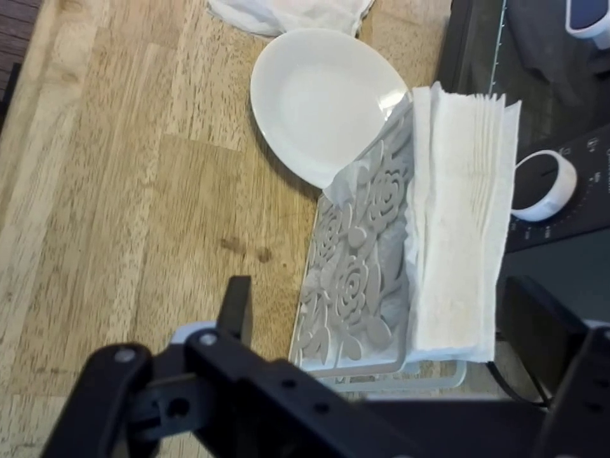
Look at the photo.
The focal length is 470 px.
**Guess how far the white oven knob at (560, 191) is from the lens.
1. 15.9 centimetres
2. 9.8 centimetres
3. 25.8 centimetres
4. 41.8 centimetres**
3

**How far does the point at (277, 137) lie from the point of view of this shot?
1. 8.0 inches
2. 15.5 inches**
2

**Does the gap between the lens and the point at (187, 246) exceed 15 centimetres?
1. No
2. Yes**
2

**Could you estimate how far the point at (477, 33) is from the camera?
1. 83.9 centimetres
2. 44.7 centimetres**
2

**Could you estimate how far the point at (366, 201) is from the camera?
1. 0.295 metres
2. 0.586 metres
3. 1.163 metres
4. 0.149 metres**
1

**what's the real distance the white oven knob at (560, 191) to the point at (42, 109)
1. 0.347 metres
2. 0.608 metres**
1

